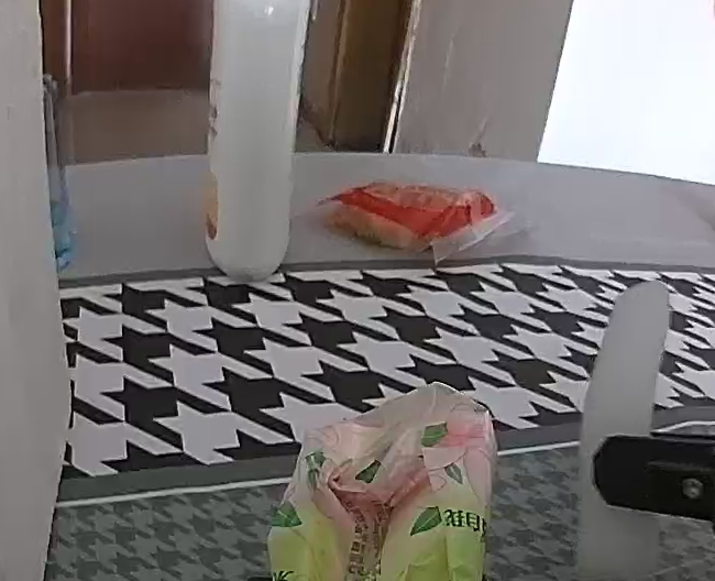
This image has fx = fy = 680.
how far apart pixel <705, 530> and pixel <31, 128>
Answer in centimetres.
Roughly 23.3cm.
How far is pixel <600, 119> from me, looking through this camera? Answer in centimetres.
Roughly 136.1cm.
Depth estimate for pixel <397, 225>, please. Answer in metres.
Roughly 0.330m.
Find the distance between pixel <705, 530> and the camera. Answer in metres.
Roughly 0.195m.
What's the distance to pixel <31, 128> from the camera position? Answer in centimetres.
Roughly 14.8cm.
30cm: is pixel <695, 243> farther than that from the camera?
Yep.
